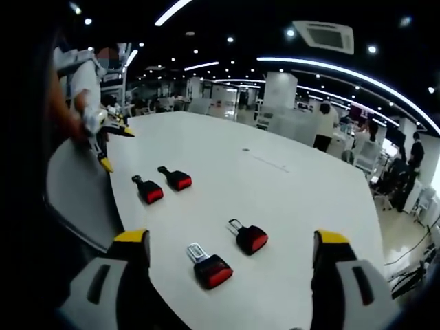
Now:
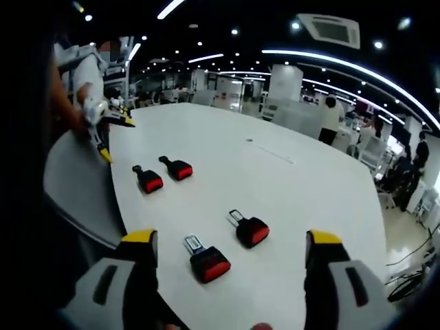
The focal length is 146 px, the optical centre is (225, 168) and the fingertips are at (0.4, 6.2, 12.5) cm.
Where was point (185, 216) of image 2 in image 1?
[186, 226]
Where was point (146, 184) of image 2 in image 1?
[147, 195]
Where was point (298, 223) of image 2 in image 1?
[297, 230]
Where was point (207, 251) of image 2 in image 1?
[209, 259]
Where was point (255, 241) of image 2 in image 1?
[255, 248]
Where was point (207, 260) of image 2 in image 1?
[210, 268]
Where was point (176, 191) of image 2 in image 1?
[176, 201]
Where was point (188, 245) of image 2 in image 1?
[191, 254]
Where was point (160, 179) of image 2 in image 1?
[160, 189]
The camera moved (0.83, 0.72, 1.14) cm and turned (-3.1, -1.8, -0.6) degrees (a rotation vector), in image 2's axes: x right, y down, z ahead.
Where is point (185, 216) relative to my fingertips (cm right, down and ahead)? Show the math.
Match in image 1: (186, 226)
Lens distortion: small
Without the rotation = (186, 226) rotated by (3.1, 1.8, 0.6) degrees = (191, 216)
Parallax in x = 191 − 185 = 6 px, too small to triangulate
Depth by eye ≈ 28.1 cm
Right of the camera ≈ -8.1 cm
Down from the camera ≈ 10.0 cm
Offset = (right, down, depth) − fingertips = (-8.1, 10.0, 28.1) − (0.4, 6.2, 12.5) = (-8.5, 3.8, 15.6) cm
If I closed now, would that point be between the fingertips? no
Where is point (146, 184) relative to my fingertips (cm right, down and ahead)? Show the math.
Match in image 1: (147, 195)
Lens distortion: too large to triangulate
Depth by eye ≈ 30.4 cm
Right of the camera ≈ -18.4 cm
Down from the camera ≈ 3.8 cm
Offset = (right, down, depth) − fingertips = (-18.4, 3.8, 30.4) − (0.4, 6.2, 12.5) = (-18.8, -2.4, 17.9) cm
If I closed now, would that point be between the fingertips? no
